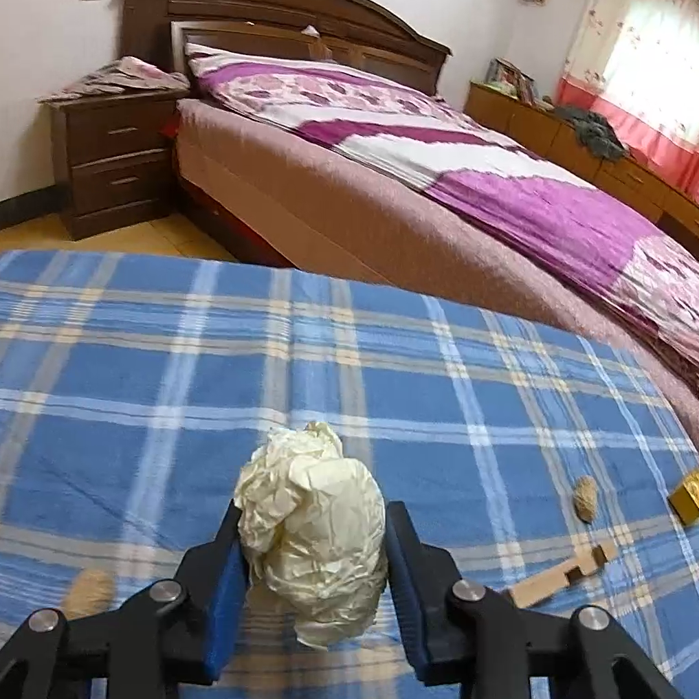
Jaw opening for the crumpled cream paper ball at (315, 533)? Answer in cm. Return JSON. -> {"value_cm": 4}
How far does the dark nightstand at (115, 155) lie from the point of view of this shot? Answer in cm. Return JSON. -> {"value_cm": 113}
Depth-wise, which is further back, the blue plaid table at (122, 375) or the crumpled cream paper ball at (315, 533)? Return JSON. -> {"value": "blue plaid table"}
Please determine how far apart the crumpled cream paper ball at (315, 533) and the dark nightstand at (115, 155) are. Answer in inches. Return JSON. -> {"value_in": 60}
